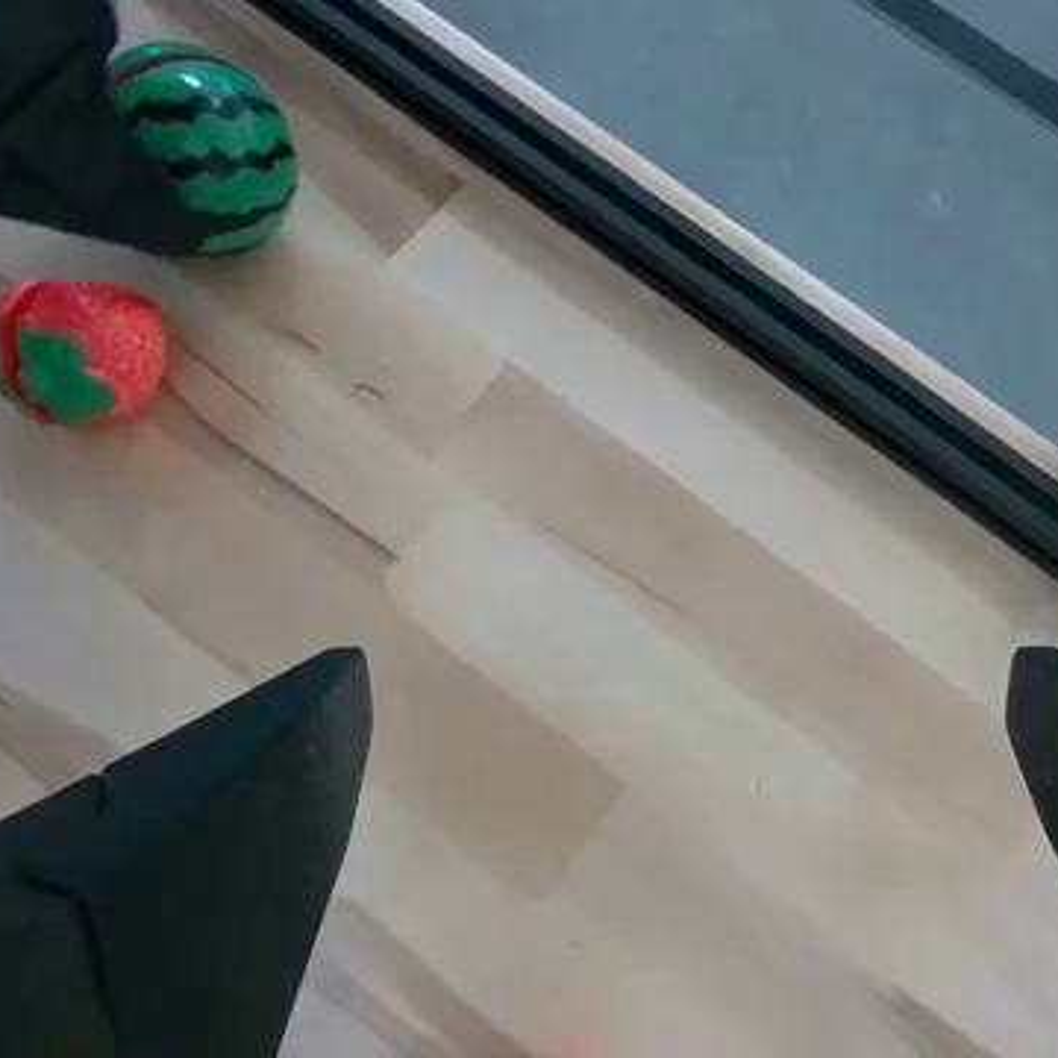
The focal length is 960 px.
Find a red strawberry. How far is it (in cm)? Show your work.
Location: (74, 336)
Endpoints: (72, 283), (72, 424)
Size in pixels = 424 - 283 = 141 px
True size: about 4.0 cm
Distance from the camera = focal length * true size / size in pixels = 960 * 4.0 / 141 = 27.2 cm
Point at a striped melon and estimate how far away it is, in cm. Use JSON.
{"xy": [198, 104], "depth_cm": 27.6}
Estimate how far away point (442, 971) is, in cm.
26.8
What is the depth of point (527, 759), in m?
0.287
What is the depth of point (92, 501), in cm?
29.1
